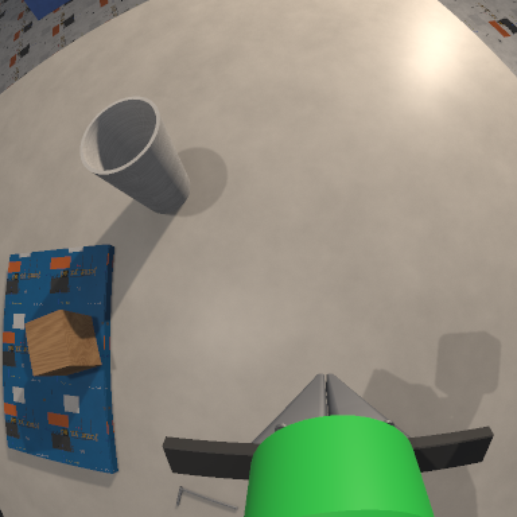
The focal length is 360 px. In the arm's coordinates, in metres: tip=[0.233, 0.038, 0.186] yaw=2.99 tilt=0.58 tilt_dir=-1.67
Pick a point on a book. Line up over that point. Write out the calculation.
Book: at (74, 399)
Going straight down, the gripper lands at: (321, 368)
Error right in the image ≈ -0.233 m
Error up in the image ≈ -0.042 m
Image right, in the arm's axes = (cos(yaw), sin(yaw)) = (cos(2.99), sin(2.99)) = (-0.989, 0.151)
Image up, in the arm's axes = (-sin(yaw), cos(yaw)) = (-0.151, -0.989)
Move = error right · image right + error up · image up = -0.233 · (-0.989, 0.151) + (-0.042) · (-0.151, -0.989) = (0.237, 0.006) m
Goal = tip + move = (0.233, 0.038) + (0.237, 0.006) = (0.470, 0.044) m
Length of the move = √(0.237² + 0.006²) = 0.237 m
Lined up before the move (within 0.02 m)? 0.237 ≥ 0.02, so no
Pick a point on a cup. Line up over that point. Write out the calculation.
Cup: at (123, 142)
Going straight down, the gripper lands at: (321, 368)
Error right in the image ≈ -0.169 m
Error up in the image ≈ 0.187 m
Image right, in the arm's axes = (cos(yaw), sin(yaw)) = (cos(2.99), sin(2.99)) = (-0.989, 0.151)
Image up, in the arm's axes = (-sin(yaw), cos(yaw)) = (-0.151, -0.989)
Move = error right · image right + error up · image up = -0.169 · (-0.989, 0.151) + 0.187 · (-0.151, -0.989) = (0.139, -0.210) m
Goal = tip + move = (0.233, 0.038) + (0.139, -0.210) = (0.372, -0.172) m
Length of the move = √(0.139² + (-0.210)²) = 0.252 m
Lined up before the move (within 0.02 m)? 0.252 ≥ 0.02, so no
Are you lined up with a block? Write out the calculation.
Block: at (62, 343)
Going straight down, the gripper lands at: (321, 368)
Error right in the image ≈ -0.209 m
Error up in the image ≈ 0.012 m
Image right, in the arm's axes = (cos(yaw), sin(yaw)) = (cos(2.99), sin(2.99)) = (-0.989, 0.151)
Image up, in the arm's axes = (-sin(yaw), cos(yaw)) = (-0.151, -0.989)
Move = error right · image right + error up · image up = -0.209 · (-0.989, 0.151) + 0.012 · (-0.151, -0.989) = (0.205, -0.043) m
Goal = tip + move = (0.233, 0.038) + (0.205, -0.043) = (0.438, -0.005) m
Length of the move = √(0.205² + (-0.043)²) = 0.209 m
Lined up (within 0.02 m)? 0.209 ≥ 0.02, so no
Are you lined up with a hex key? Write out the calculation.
Hex key: at (201, 496)
Going straight down, the gripper lands at: (321, 368)
Error right in the image ≈ -0.106 m
Error up in the image ≈ -0.119 m
Image right, in the arm's axes = (cos(yaw), sin(yaw)) = (cos(2.99), sin(2.99)) = (-0.989, 0.151)
Image up, in the arm's axes = (-sin(yaw), cos(yaw)) = (-0.151, -0.989)
Move = error right · image right + error up · image up = -0.106 · (-0.989, 0.151) + (-0.119) · (-0.151, -0.989) = (0.123, 0.102) m
Goal = tip + move = (0.233, 0.038) + (0.123, 0.102) = (0.356, 0.140) m
Length of the move = √(0.123² + 0.102²) = 0.160 m
Lined up (within 0.02 m)? 0.160 ≥ 0.02, so no
